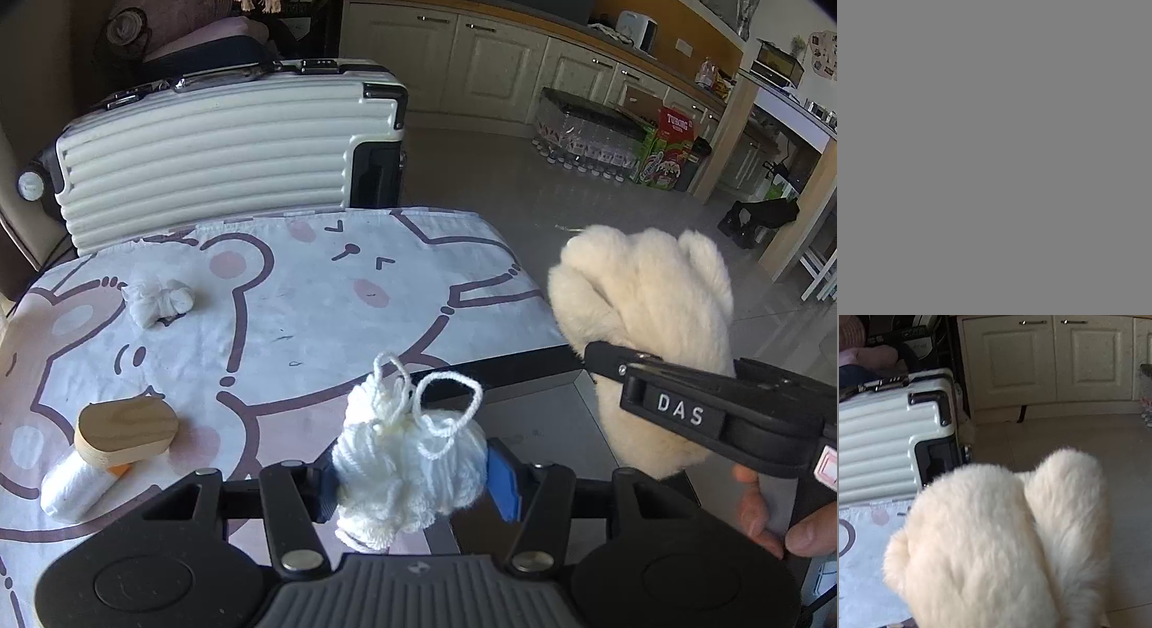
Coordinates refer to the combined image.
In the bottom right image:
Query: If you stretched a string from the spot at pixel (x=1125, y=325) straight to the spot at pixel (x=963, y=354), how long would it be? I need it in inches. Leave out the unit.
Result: 27.0
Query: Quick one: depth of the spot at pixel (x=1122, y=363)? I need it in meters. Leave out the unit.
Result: 1.277
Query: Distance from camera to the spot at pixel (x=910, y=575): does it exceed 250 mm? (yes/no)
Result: No
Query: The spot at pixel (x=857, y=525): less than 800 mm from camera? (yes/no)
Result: Yes
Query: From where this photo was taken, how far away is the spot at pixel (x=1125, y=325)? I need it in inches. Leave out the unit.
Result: 47.3
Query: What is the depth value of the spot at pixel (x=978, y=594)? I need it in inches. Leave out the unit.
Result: 3.3
